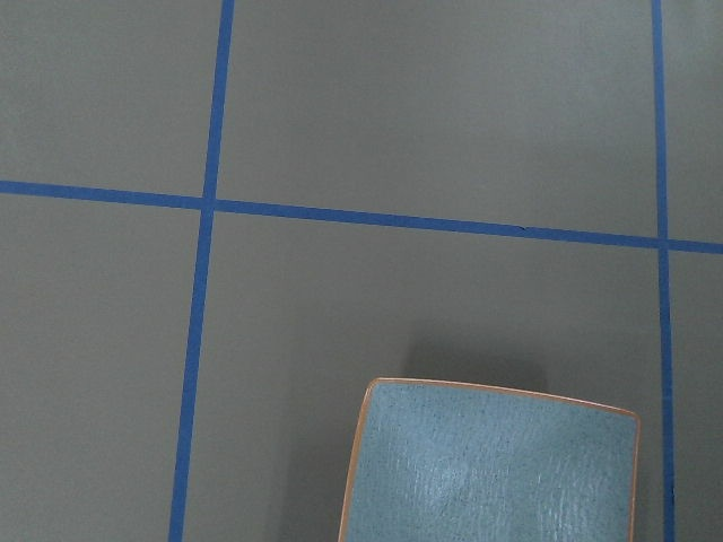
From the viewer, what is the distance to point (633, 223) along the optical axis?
0.478m

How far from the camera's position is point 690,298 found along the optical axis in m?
0.477

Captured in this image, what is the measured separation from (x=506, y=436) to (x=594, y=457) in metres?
0.067

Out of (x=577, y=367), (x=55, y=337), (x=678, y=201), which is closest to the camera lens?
(x=55, y=337)

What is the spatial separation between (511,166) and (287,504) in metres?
0.341

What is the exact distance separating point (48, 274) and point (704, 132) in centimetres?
59.5

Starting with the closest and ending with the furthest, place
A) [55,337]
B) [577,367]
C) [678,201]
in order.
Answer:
[55,337] < [577,367] < [678,201]

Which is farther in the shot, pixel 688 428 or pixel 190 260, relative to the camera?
pixel 688 428

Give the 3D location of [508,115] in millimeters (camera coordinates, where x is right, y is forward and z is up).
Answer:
(133, 474, 143)

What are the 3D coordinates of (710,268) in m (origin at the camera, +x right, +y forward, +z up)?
(0.322, 0.483, 0.005)

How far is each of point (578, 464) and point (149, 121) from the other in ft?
1.417

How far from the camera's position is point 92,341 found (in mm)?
405

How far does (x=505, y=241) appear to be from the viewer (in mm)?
459

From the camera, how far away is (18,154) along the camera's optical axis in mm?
415

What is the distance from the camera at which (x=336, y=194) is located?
44.5 centimetres

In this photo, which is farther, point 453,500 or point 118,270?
point 118,270

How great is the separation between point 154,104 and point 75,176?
8.6cm

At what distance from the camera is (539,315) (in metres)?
0.455

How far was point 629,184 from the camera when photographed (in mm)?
482

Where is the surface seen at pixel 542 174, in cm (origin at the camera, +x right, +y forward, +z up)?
(16.3, 47.2, 8.9)

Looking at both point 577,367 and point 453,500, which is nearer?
point 453,500

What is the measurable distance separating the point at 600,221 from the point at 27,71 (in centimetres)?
50.4

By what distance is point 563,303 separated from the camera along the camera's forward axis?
459 millimetres
